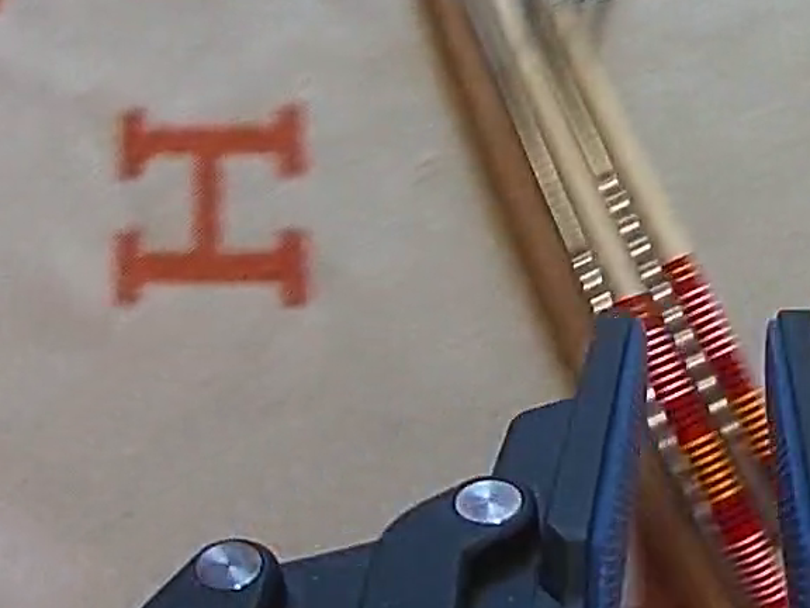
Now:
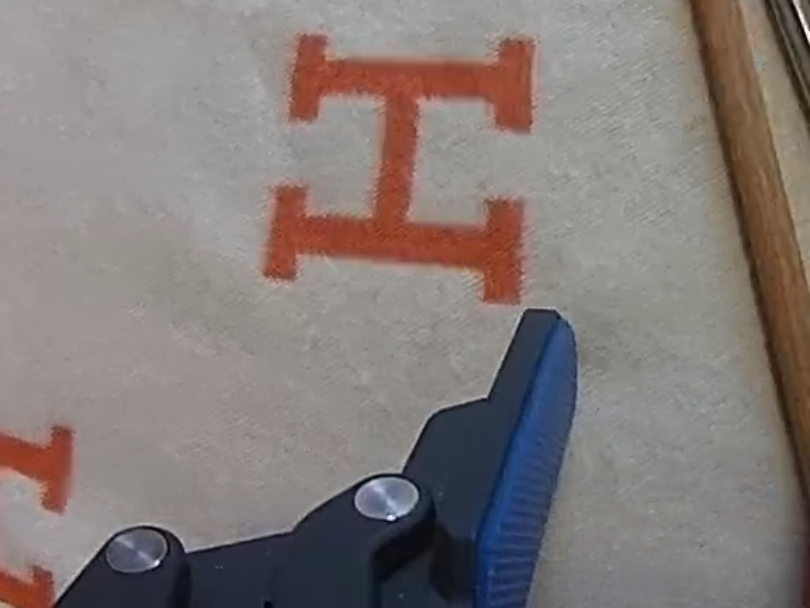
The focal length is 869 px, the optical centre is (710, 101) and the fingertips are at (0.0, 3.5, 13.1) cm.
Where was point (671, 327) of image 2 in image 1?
[426, 313]
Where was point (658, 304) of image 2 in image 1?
[414, 298]
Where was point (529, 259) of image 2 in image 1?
[314, 273]
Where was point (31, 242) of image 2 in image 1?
out of view
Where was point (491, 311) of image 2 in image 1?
[290, 315]
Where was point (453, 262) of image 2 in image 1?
[258, 280]
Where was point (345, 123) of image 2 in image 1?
[165, 178]
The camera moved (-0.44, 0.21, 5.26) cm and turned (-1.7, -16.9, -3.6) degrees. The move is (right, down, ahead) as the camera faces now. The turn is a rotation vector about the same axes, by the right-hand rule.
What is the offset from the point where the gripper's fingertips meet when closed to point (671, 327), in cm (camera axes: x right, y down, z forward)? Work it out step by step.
In image 1: (426, 313)
Lens distortion: too large to triangulate
Estimated depth: about 13.8 cm
Right of the camera = (x - centre x) * depth / focal length = (671 - 710) * 13.8 / 869 = -0.6 cm
Down from the camera = (y - centre y) * depth / focal length = (327 - 101) * 13.8 / 869 = 3.6 cm
From the fingertips = (right, down, depth) - fingertips = (-0.6, 3.6, 13.8) - (0.0, 3.5, 13.1) = (-0.6, 0.1, 0.7) cm
If I closed now, would that point be between the fingertips? maybe
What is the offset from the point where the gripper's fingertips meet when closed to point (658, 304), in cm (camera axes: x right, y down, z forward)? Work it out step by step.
In image 1: (414, 298)
Lens distortion: too large to triangulate
Estimated depth: about 14.0 cm
Right of the camera = (x - centre x) * depth / focal length = (658 - 710) * 14.0 / 869 = -0.8 cm
Down from the camera = (y - centre y) * depth / focal length = (304 - 101) * 14.0 / 869 = 3.3 cm
From the fingertips = (right, down, depth) - fingertips = (-0.8, 3.3, 14.0) - (0.0, 3.5, 13.1) = (-0.8, -0.2, 0.9) cm
If I closed now, would that point be between the fingertips? maybe
